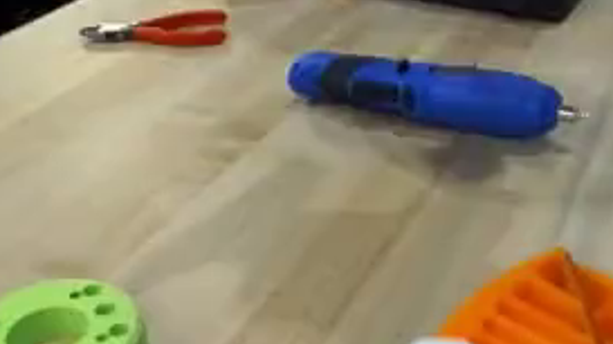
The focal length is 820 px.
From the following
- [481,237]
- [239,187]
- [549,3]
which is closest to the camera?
[481,237]

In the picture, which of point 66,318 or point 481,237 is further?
point 481,237

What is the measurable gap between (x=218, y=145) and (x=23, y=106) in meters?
0.173

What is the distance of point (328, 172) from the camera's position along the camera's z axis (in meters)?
0.563

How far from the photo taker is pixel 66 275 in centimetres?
47.4

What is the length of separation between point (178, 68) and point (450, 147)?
262mm

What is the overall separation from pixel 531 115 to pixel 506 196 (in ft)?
0.235

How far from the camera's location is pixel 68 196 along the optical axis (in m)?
0.547

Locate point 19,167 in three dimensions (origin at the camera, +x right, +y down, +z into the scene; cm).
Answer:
(-19.6, -0.2, 58.1)

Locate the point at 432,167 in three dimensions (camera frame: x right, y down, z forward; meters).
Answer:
(0.087, -0.003, 0.561)

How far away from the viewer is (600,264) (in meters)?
0.461

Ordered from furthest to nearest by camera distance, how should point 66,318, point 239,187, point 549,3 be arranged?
point 549,3 > point 239,187 > point 66,318

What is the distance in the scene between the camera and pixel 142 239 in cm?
50.2

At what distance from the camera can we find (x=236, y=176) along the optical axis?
1.842 ft

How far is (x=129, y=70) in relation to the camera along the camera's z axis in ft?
2.365

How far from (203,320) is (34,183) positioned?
0.193 m

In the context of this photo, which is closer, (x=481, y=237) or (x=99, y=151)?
(x=481, y=237)

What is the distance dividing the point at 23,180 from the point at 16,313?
17.0cm

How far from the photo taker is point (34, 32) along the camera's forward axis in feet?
2.621

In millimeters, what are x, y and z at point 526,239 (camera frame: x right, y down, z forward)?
(134, 41, 486)

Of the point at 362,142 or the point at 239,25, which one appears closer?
the point at 362,142

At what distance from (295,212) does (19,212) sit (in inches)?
6.88

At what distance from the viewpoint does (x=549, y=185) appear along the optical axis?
0.535 meters
